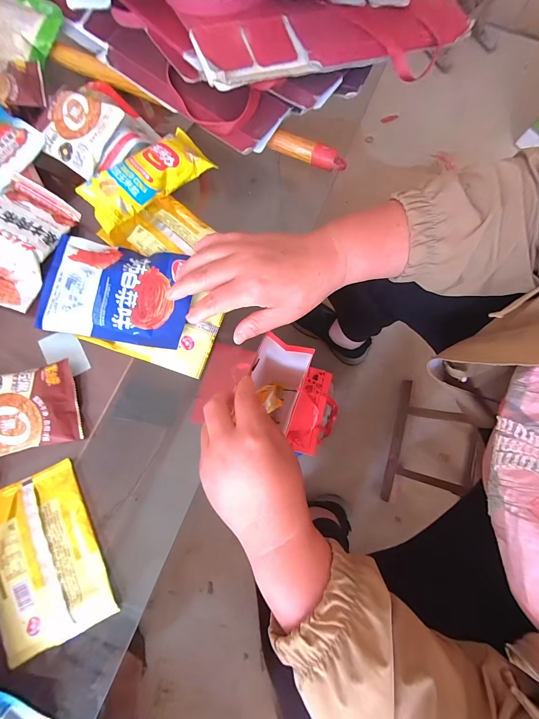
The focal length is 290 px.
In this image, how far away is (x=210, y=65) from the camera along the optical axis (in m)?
0.321

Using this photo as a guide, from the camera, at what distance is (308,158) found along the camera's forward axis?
39.1 centimetres

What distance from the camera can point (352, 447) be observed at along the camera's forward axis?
797 mm

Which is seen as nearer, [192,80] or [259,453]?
[259,453]

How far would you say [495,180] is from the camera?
0.866ft

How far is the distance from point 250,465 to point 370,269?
21.6cm

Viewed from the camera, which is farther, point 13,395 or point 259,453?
point 13,395

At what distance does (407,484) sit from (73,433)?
0.785 m

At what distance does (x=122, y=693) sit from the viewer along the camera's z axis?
1.787ft

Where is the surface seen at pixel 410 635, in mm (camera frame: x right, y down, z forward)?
(109, 214, 223)

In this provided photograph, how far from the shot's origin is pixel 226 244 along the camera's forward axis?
11.17 inches

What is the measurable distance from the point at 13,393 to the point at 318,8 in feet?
1.879

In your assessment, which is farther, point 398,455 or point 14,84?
point 398,455

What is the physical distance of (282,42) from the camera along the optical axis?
35.0cm

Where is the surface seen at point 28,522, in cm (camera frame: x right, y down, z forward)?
(-23.9, 16.2, 28.5)

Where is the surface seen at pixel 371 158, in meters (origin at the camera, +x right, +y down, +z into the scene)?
(0.350, -0.690, 0.989)

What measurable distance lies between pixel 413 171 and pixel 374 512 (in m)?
1.098

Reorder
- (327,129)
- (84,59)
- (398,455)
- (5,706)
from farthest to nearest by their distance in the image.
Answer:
(327,129) → (398,455) → (84,59) → (5,706)

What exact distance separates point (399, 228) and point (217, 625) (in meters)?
0.910

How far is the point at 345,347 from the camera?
0.756 metres

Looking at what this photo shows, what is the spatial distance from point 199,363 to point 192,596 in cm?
68.5

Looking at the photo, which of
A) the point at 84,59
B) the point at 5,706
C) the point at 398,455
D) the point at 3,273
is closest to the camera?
the point at 5,706

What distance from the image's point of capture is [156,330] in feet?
1.058
